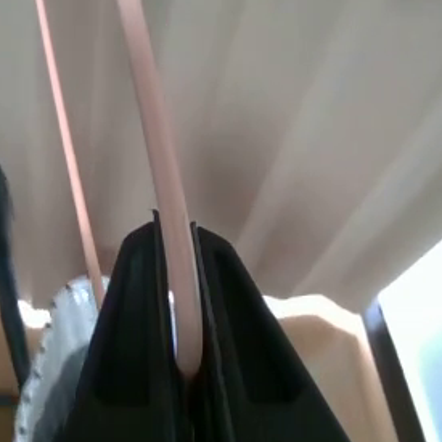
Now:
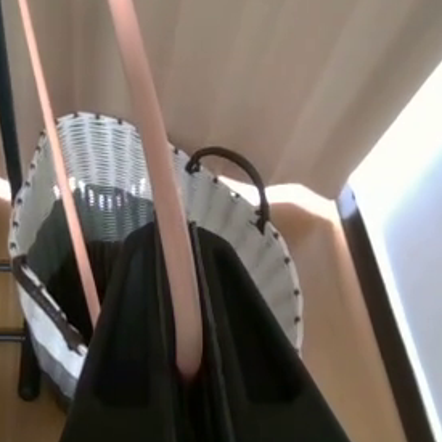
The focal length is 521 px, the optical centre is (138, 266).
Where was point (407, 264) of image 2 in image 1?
[441, 396]
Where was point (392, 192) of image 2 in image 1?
[427, 315]
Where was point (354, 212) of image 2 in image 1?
[381, 327]
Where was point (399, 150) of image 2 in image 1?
[432, 274]
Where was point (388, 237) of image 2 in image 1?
[421, 355]
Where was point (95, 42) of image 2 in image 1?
[112, 179]
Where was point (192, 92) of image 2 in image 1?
[213, 218]
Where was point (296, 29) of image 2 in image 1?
[330, 166]
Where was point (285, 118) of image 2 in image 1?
[311, 238]
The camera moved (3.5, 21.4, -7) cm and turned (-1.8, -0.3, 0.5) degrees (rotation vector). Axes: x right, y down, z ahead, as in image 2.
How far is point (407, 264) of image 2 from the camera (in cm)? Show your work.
Match in image 1: (441, 396)
Lens distortion: small
Without the rotation = (441, 396) rotated by (1.8, 0.3, -0.5) degrees = (444, 376)
Disparity in y = 376 - 264 = 112 px
Pixels from centre = 376 - 266 = 110 px
Depth = (focal length * move down - pixels from centre * move ahead) / disparity = (521 * 21.4 - 110 * (-7)) / 112 = (11149.4 - (-770)) / 112 = 11919.4 / 112 = 106.4 cm
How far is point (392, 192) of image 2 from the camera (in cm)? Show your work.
Match in image 1: (427, 315)
Lens distortion: small
Without the rotation = (427, 315) rotated by (1.8, 0.3, -0.5) degrees = (430, 296)
Disparity in y = 296 - 192 = 104 px
Pixels from centre = 296 - 266 = 30 px
Depth = (focal length * move down - pixels from centre * move ahead) / disparity = (521 * 21.4 - 30 * (-7)) / 104 = (11149.4 - (-210)) / 104 = 11359.4 / 104 = 109.2 cm
